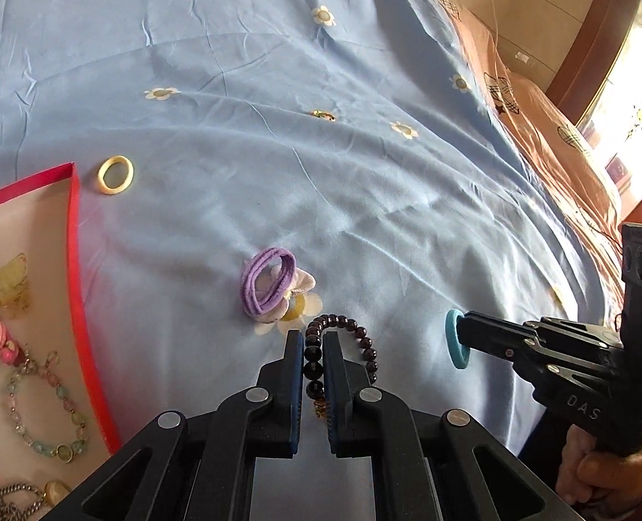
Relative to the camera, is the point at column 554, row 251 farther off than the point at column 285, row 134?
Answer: Yes.
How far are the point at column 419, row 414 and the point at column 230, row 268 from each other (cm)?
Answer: 14.5
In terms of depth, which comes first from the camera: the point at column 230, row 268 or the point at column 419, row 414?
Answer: point at column 419, row 414
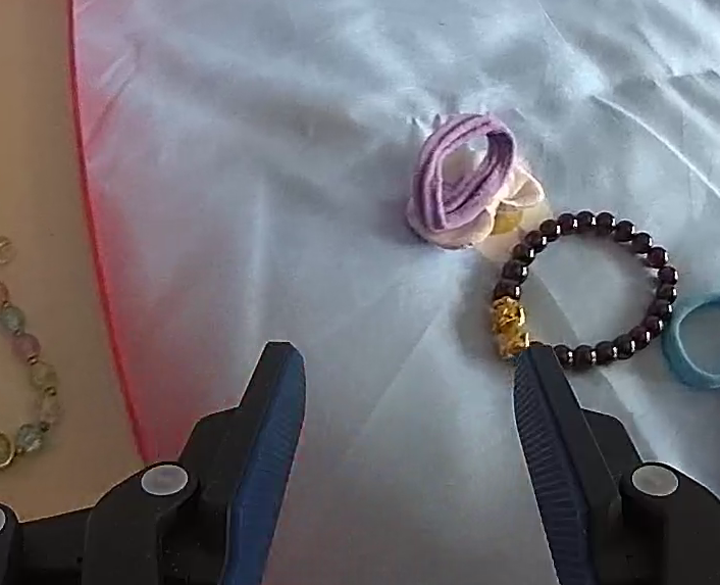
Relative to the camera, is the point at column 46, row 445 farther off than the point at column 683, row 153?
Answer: No.
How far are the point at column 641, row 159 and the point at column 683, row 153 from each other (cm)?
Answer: 2.6
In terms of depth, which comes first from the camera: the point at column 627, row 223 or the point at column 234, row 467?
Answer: point at column 234, row 467
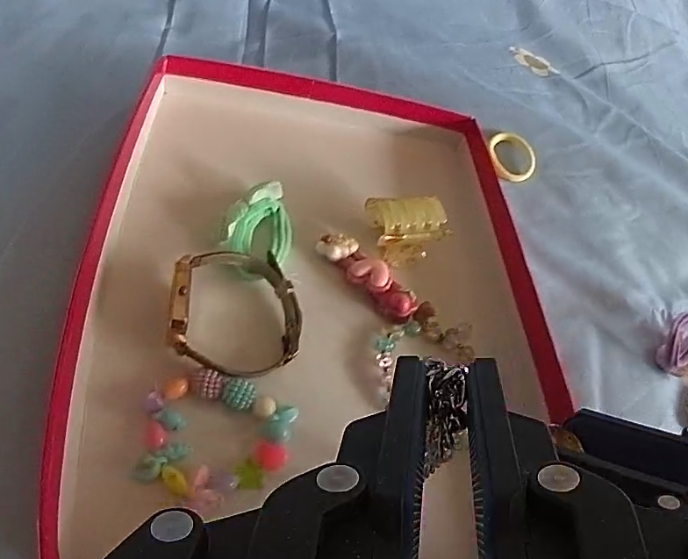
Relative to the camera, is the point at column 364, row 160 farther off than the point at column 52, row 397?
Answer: Yes.
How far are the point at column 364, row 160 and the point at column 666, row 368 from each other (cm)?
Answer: 22.4
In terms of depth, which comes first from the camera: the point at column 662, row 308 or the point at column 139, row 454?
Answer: point at column 139, row 454
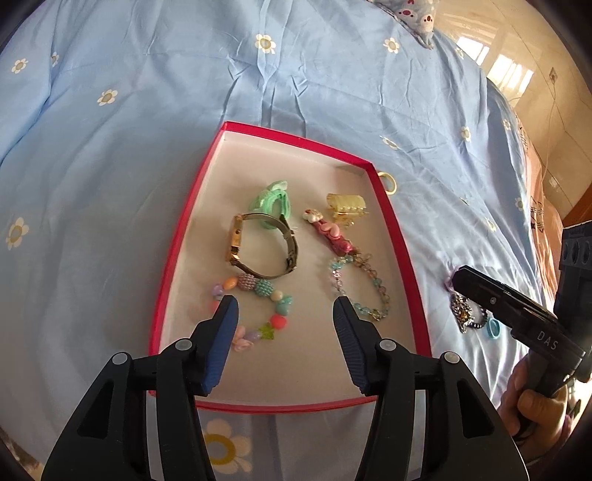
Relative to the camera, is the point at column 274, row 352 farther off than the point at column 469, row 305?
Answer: No.
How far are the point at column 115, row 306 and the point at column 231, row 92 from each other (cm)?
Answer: 38.6
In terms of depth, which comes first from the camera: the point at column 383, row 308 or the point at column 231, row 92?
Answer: point at column 383, row 308
